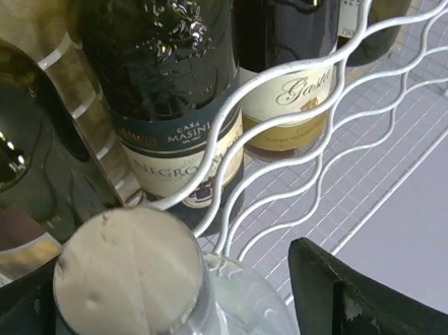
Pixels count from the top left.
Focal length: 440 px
Measure the sideways offset of the white wine rack located at x=429, y=78 from the jaws. Answer in metres. Roughly is fine. Just the number. Positive means right.
+0.20
How deep is the white wine rack located at x=429, y=78 relative to the fingertips, in the gripper's pointing direction? Answer in metres. Roughly is fine. Just the number.
0.24
